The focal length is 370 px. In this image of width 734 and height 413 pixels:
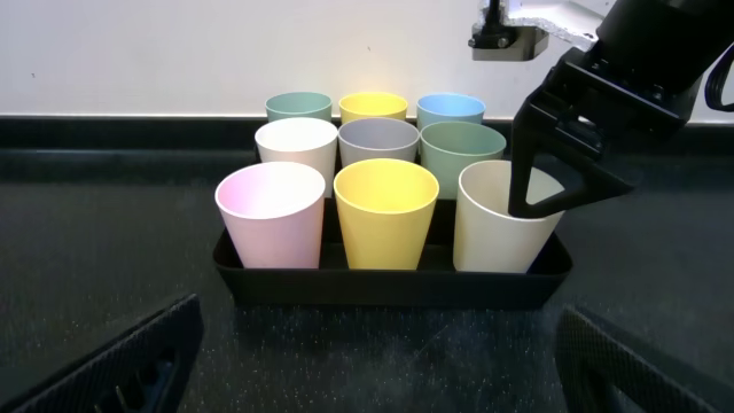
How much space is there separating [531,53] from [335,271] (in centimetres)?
18.9

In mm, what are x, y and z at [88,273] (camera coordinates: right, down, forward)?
(-232, 57, 317)

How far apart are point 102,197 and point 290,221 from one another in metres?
0.30

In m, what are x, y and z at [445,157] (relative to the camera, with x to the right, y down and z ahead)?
(0.073, -0.042, 0.314)

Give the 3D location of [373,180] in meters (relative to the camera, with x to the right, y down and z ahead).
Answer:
(0.012, -0.022, 0.299)

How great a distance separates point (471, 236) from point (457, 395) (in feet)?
0.34

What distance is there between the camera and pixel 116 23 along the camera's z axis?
43.4 centimetres

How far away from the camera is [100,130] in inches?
19.52

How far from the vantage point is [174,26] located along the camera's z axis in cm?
43.3

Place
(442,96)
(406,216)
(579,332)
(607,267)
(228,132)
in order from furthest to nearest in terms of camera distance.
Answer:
(228,132) → (442,96) → (607,267) → (406,216) → (579,332)

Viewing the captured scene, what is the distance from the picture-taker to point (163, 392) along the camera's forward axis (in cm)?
9.0

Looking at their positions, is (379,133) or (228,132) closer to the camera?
(379,133)

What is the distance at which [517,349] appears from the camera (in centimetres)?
25.4

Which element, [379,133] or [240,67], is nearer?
[379,133]

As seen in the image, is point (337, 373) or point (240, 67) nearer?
point (337, 373)

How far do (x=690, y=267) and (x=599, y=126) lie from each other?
0.23 meters

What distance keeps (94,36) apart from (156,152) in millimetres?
151

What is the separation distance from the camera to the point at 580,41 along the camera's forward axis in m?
0.21

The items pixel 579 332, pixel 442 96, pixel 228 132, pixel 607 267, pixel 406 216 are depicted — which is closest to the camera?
pixel 579 332

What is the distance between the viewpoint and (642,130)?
17.7cm

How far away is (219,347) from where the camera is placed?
25.6 cm

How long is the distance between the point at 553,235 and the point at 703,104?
369 millimetres

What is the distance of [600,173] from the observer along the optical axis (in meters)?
0.18
